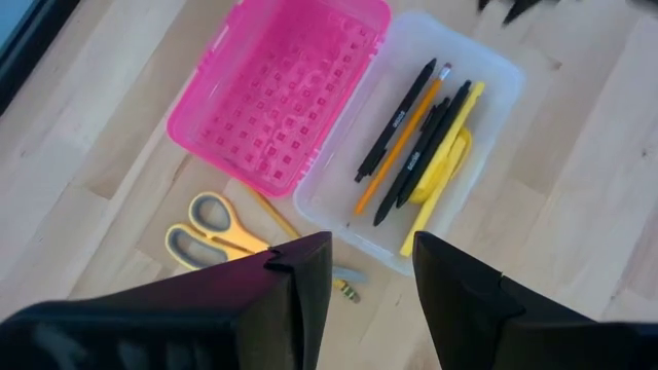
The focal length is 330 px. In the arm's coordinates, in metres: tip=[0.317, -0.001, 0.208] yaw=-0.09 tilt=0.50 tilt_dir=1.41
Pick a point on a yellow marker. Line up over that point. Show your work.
Yellow marker: pixel (446, 169)
Going straight down, the gripper lands at: (335, 241)
Error right in the picture ≈ 0.109 m
Error up in the picture ≈ 0.069 m
Picture right, in the arm's axes = (cos(yaw), sin(yaw)) = (cos(-0.09), sin(-0.09)) = (0.996, -0.090)
Picture up, in the arm's axes = (-sin(yaw), cos(yaw)) = (0.090, 0.996)
Move = error right · picture right + error up · picture up = 0.109 · (0.996, -0.090) + 0.069 · (0.090, 0.996) = (0.115, 0.059) m
Goal = tip + move = (0.317, -0.001) + (0.115, 0.059) = (0.432, 0.058) m
Distance to move = √(0.115² + 0.059²) = 0.129 m
Lined up before moving (within 0.02 m)? 0.129 ≥ 0.02, so no
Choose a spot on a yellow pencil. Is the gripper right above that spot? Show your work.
Yellow pencil: pixel (395, 153)
Going straight down, the gripper lands at: (335, 241)
Error right in the picture ≈ 0.059 m
Error up in the picture ≈ 0.085 m
Picture right, in the arm's axes = (cos(yaw), sin(yaw)) = (cos(-0.09), sin(-0.09)) = (0.996, -0.090)
Picture up, in the arm's axes = (-sin(yaw), cos(yaw)) = (0.090, 0.996)
Move = error right · picture right + error up · picture up = 0.059 · (0.996, -0.090) + 0.085 · (0.090, 0.996) = (0.066, 0.079) m
Goal = tip + move = (0.317, -0.001) + (0.066, 0.079) = (0.383, 0.078) m
Distance to move = √(0.066² + 0.079²) = 0.103 m
Lined up (within 0.02 m)? 0.103 ≥ 0.02, so no
